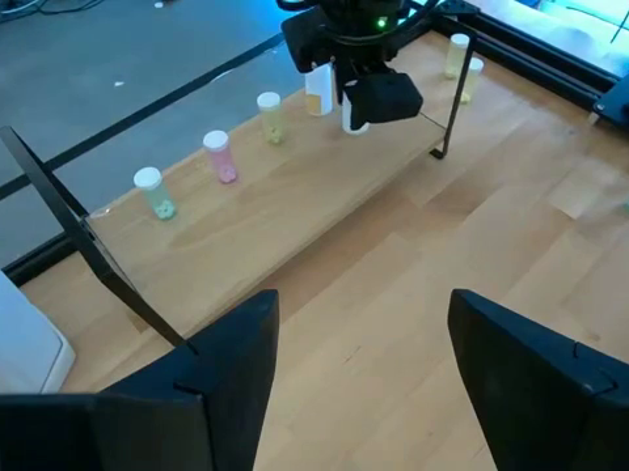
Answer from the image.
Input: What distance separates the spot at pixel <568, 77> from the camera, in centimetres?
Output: 64.0 centimetres.
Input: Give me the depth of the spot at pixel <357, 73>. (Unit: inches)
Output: 17.1 inches.
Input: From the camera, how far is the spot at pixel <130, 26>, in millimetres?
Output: 2372 millimetres.
